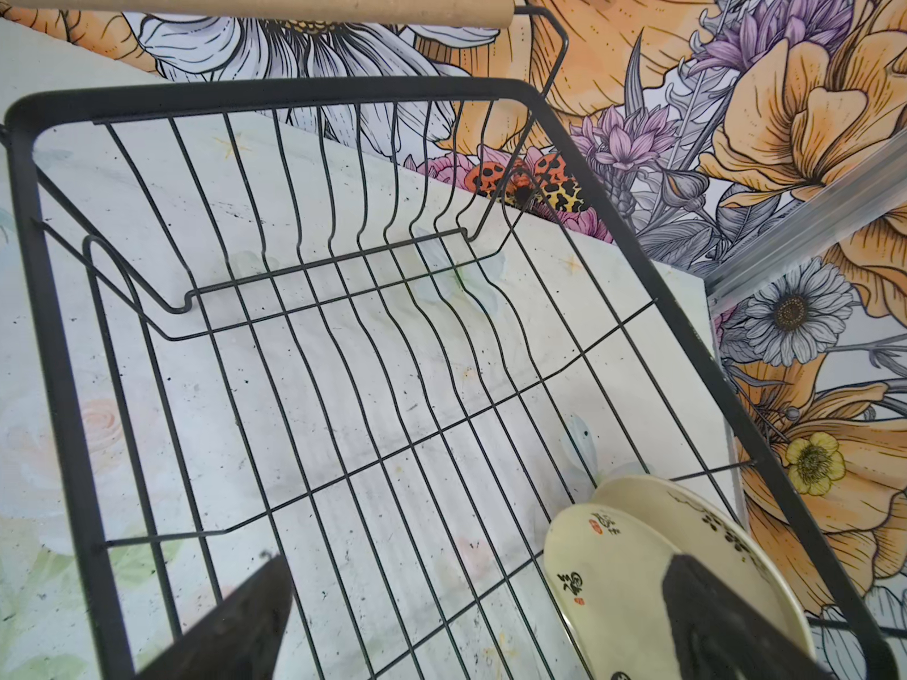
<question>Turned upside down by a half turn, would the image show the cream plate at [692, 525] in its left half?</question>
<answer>Yes.</answer>
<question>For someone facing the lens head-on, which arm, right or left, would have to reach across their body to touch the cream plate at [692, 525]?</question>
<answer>Right.</answer>
